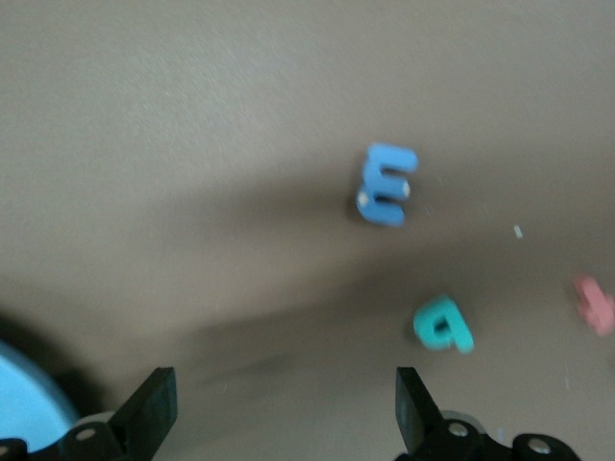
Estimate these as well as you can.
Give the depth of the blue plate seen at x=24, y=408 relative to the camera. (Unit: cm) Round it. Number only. 19
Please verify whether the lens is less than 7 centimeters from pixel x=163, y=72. No
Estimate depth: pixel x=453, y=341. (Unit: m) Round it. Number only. 0.21
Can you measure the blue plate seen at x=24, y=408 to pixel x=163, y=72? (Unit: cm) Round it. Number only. 19
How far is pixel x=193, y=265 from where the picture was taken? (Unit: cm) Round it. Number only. 19
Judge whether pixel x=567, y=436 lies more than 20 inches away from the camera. No
